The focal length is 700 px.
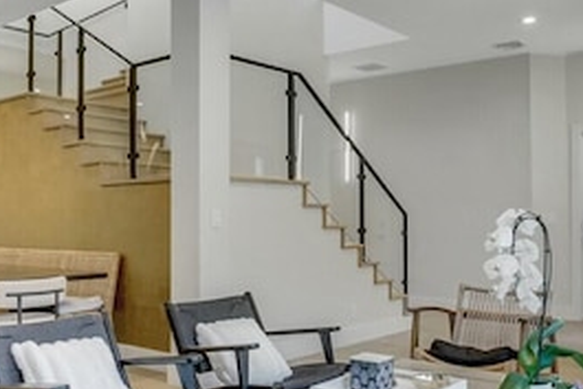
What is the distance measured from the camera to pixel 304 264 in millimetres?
6084

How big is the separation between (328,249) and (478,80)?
10.9ft

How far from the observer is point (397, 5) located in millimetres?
6315

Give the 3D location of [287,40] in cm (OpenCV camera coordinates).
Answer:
(-6, -157, 745)

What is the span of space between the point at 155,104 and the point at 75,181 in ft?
5.30

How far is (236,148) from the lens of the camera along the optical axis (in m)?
7.15

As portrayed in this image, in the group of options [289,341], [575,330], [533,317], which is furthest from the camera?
[575,330]

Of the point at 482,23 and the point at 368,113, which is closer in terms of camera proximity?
the point at 482,23

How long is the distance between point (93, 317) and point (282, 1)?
16.5 feet

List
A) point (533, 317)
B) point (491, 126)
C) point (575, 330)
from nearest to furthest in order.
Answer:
point (533, 317) < point (575, 330) < point (491, 126)

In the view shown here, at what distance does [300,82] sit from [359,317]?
2.52 meters

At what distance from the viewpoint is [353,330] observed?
6.57 metres

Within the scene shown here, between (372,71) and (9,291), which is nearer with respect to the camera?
(9,291)

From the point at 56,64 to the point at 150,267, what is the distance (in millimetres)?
3438

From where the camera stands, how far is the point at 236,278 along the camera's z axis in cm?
543

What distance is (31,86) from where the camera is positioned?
22.7ft

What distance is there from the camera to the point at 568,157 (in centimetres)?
814

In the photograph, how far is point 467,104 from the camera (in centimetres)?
854

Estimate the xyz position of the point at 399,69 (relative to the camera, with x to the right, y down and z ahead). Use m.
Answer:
(1.30, -1.51, 8.91)

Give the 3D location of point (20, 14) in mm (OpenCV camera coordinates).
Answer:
(-2504, -1648, 6520)

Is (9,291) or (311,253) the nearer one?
(9,291)

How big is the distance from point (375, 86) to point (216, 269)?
5.29 m

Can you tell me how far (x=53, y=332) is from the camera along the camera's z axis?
9.68 feet
